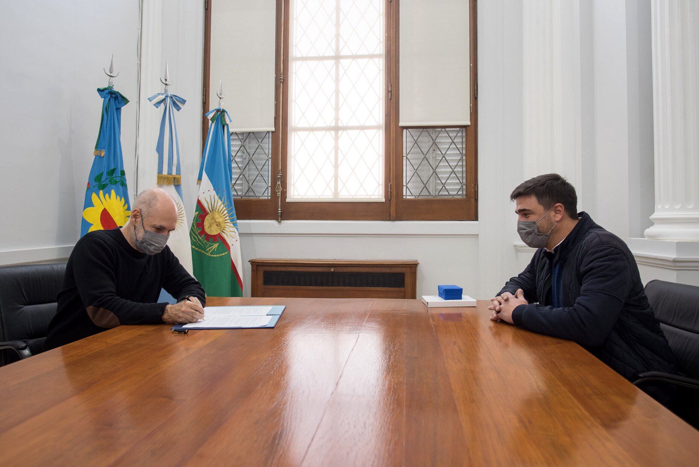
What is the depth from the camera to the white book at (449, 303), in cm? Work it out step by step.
Opposite edges: (422, 301), (476, 301)
Actual size across the line of sight ≈ 24.8 cm
Apparent size = 476 - 422 = 54 px
Focal length ≈ 440 px
Depth = focal length · actual size / apparent size = 440 · 24.8 / 54 = 202.1 cm
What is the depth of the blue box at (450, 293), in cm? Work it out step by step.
Opposite edges: (438, 292), (462, 292)
Actual size across the line of sight ≈ 11.4 cm
Apparent size = 462 - 438 = 24 px
Depth = focal length · actual size / apparent size = 440 · 11.4 / 24 = 209.0 cm
